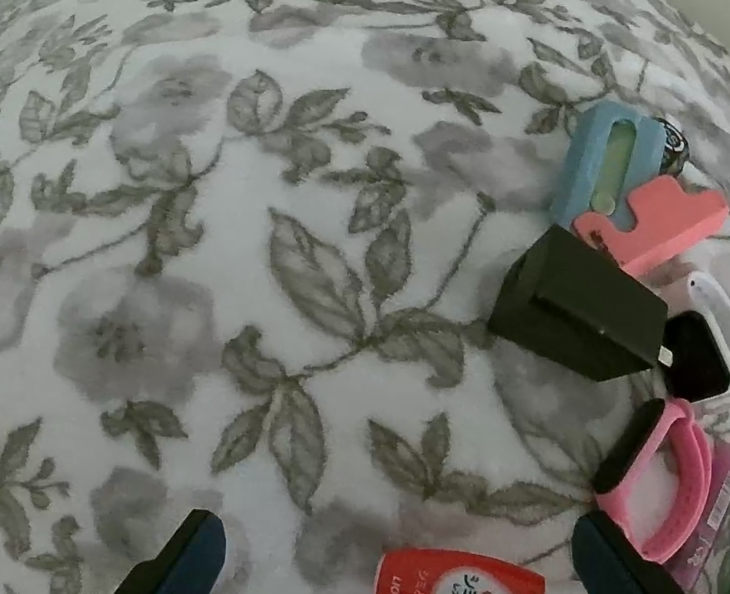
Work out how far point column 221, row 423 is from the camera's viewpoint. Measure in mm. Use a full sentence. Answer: In this image, the depth of point column 221, row 423 is roughly 145mm.
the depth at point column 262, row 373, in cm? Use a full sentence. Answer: Measured from the camera, point column 262, row 373 is 15.2cm away.
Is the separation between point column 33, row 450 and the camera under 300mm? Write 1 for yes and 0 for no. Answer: 1
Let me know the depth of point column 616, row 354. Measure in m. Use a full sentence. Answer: Looking through the camera, point column 616, row 354 is about 0.129m away.
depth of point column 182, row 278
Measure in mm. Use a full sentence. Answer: In camera coordinates, point column 182, row 278 has a depth of 163mm.
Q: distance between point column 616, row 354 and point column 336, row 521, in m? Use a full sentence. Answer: The Euclidean distance from point column 616, row 354 to point column 336, row 521 measures 0.109m.
